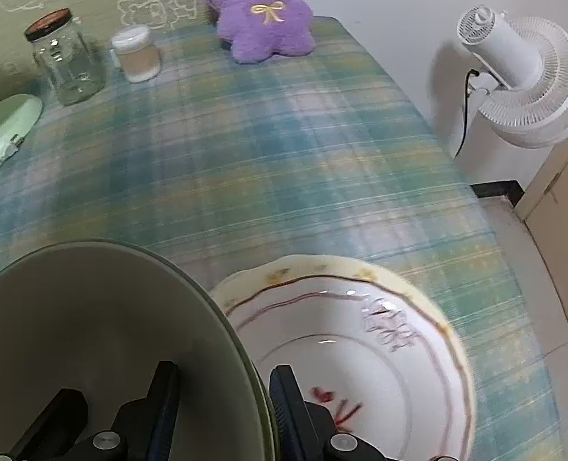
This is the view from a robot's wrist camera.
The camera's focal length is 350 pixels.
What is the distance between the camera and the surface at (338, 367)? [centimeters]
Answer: It's 21.4 cm away.
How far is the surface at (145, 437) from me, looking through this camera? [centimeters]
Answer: Maybe 6.8 cm.
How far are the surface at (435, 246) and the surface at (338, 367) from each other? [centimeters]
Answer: Around 14.8 cm, point to point.
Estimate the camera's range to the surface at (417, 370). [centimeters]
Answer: The camera is 19.9 cm from the surface at (417, 370).
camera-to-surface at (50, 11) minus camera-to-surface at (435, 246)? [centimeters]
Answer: The surface at (50, 11) is 10.6 cm farther back.
